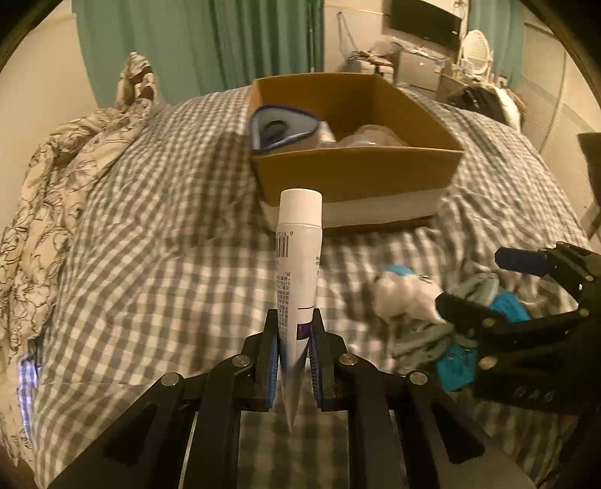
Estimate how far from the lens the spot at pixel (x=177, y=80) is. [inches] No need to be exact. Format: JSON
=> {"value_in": 36}
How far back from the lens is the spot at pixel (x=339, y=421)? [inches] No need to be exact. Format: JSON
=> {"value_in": 5}
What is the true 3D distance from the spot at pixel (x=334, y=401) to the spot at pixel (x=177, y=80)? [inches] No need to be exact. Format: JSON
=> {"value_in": 59}
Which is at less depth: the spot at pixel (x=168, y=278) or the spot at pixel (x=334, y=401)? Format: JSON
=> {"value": "spot at pixel (x=334, y=401)"}
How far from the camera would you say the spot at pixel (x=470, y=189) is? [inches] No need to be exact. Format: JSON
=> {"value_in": 10}
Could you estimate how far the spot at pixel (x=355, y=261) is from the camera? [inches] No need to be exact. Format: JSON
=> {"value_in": 9}
